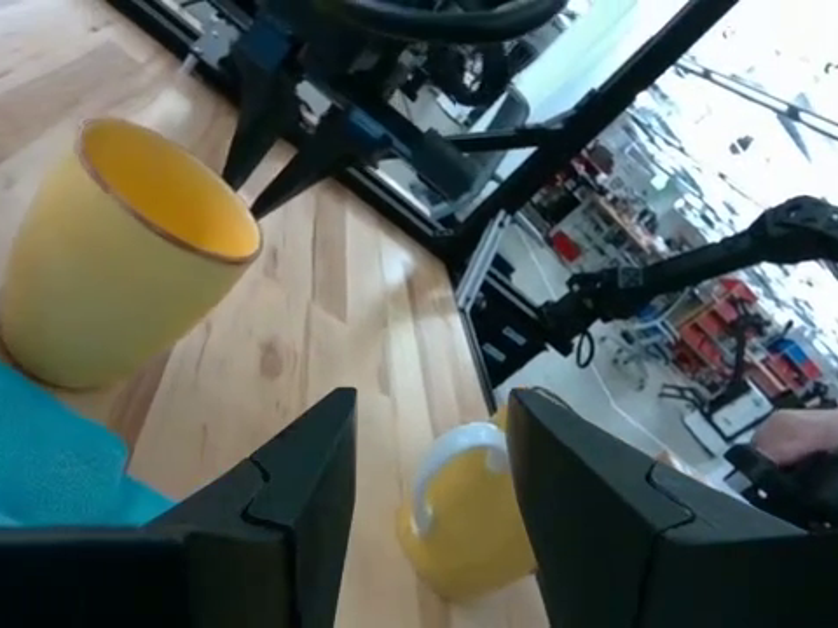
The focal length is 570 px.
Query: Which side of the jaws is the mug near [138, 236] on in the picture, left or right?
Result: left
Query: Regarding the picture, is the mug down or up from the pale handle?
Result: up
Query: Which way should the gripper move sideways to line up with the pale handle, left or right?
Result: right
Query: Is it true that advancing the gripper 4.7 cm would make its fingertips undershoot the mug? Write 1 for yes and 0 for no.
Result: 1
